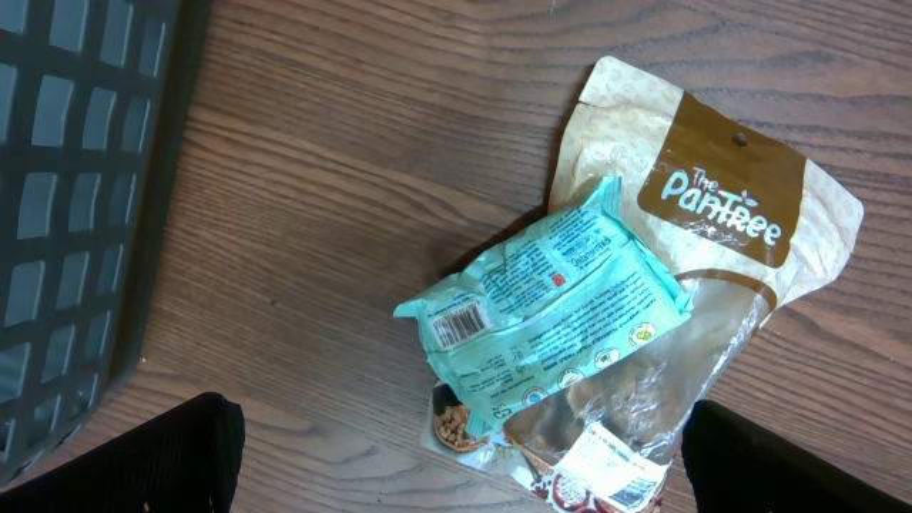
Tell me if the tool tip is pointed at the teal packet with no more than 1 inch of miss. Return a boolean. false
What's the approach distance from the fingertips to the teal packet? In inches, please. 4.5 inches
